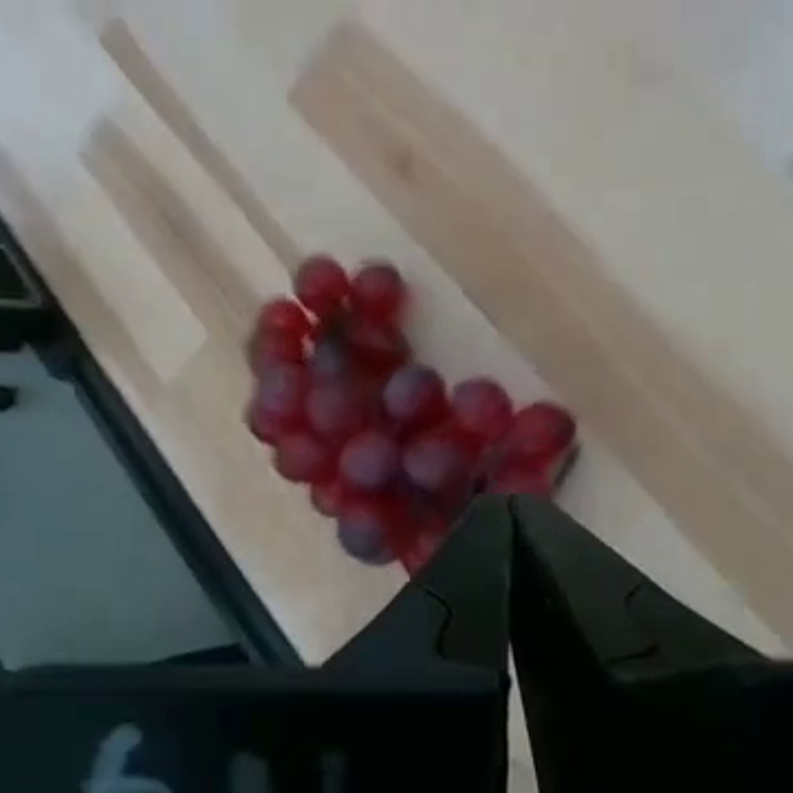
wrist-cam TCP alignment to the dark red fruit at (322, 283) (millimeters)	49 left / 12 up
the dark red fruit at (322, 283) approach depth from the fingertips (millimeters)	135
